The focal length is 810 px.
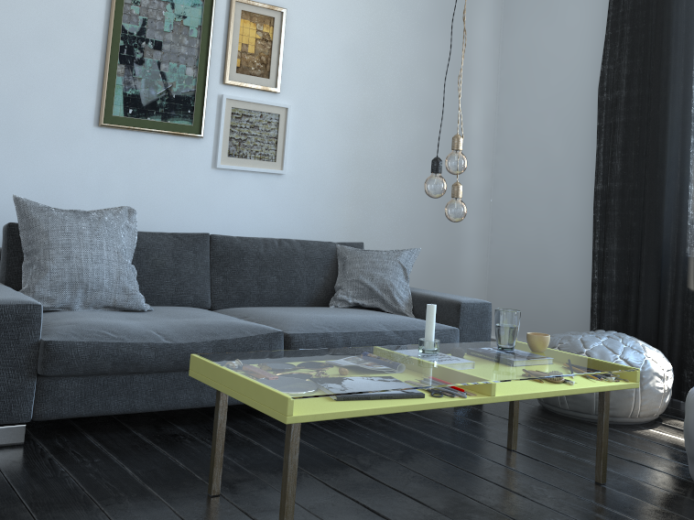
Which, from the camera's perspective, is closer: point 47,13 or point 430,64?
point 47,13

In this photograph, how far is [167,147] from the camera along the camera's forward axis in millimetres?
4257

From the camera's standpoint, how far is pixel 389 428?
343 cm

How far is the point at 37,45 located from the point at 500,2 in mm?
3167

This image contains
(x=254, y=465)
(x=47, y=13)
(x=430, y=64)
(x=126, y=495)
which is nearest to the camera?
(x=126, y=495)

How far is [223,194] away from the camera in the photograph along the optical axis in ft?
14.6

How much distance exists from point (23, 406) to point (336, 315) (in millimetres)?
1413

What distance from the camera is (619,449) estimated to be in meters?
3.33

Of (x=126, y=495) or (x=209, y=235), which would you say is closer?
(x=126, y=495)

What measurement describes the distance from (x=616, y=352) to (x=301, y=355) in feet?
21.4

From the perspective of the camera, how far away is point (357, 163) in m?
4.94

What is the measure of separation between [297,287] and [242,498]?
1.82 m

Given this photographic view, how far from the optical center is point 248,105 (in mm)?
4482

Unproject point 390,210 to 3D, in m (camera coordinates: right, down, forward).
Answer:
(0.28, -0.32, 5.11)

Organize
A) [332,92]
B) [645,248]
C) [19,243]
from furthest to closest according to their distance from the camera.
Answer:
[332,92] > [645,248] > [19,243]

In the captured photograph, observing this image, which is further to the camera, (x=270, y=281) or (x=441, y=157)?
(x=441, y=157)

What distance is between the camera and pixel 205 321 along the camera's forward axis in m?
3.38

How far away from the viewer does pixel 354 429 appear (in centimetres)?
338

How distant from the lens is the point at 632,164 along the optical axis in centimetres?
446

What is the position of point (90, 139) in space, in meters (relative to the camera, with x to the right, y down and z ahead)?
(-1.28, -0.60, 4.03)

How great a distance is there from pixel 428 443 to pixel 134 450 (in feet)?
3.61

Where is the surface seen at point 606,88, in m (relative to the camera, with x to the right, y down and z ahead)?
(1.53, -1.00, 4.61)

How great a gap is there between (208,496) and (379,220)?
110 inches
